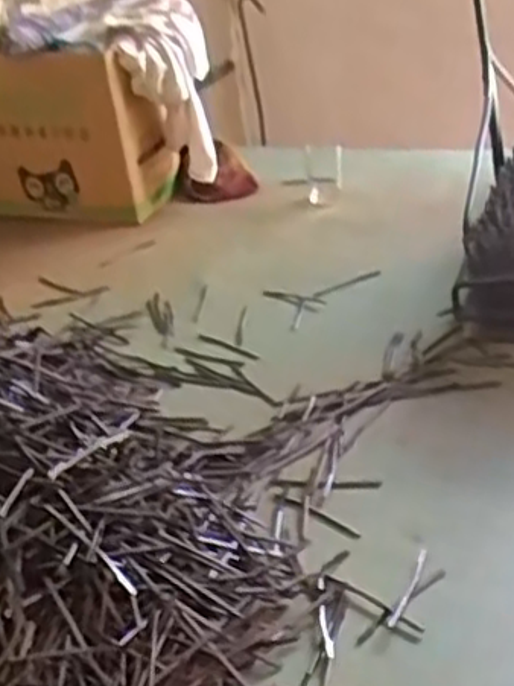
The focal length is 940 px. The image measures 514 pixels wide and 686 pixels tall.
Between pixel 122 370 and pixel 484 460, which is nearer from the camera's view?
pixel 484 460

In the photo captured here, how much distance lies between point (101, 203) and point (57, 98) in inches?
6.33

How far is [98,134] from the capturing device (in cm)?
141.8

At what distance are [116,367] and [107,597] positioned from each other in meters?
0.46

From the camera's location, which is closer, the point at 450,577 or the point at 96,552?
the point at 96,552

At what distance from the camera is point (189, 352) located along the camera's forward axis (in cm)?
107.8

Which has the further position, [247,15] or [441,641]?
[247,15]

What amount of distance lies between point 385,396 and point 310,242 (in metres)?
0.45

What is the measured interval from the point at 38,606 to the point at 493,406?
1.593 ft

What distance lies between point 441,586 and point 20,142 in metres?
1.06

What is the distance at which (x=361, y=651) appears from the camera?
627mm

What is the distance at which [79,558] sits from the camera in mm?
629

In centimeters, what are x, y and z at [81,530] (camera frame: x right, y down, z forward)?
(-12.1, 12.9, 63.7)

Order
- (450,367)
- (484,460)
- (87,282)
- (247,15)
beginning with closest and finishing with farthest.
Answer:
(484,460) < (450,367) < (87,282) < (247,15)

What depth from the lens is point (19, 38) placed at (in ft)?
4.47

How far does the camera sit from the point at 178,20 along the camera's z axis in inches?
54.64

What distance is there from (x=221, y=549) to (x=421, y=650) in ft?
0.55

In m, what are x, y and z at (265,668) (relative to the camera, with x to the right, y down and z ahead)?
(0.005, 0.225, 0.627)

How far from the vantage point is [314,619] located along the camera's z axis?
0.66 meters

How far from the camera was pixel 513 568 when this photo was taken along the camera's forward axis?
68.7 centimetres

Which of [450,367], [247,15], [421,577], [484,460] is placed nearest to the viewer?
[421,577]

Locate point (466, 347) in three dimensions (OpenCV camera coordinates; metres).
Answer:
(0.224, 0.005, 1.004)

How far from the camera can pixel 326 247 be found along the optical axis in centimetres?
132.2
